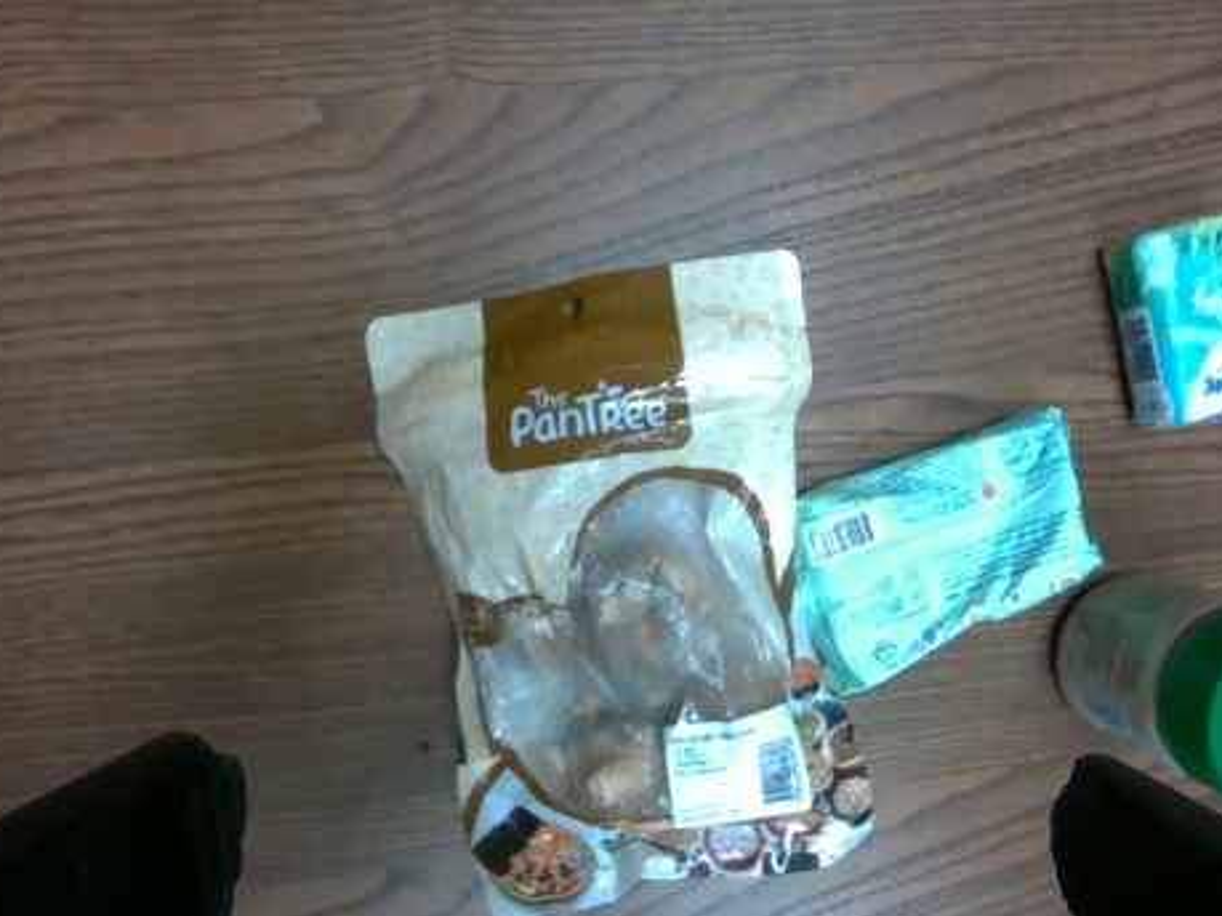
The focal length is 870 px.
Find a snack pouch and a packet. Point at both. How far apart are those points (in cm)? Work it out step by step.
Snack pouch: at (592, 398), depth ≈ 29.0 cm
Packet: at (941, 536), depth ≈ 32.4 cm
Gap across the image ≈ 13.7 cm
Depth gap = 32.4 - 29.0 = 3.4 cm
Distance = √(gap across the image² + depth gap²) = √(13.7² + 3.4²) = 14.1 cm
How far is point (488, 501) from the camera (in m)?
0.29
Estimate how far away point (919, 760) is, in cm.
35.5
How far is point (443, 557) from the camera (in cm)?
30.2
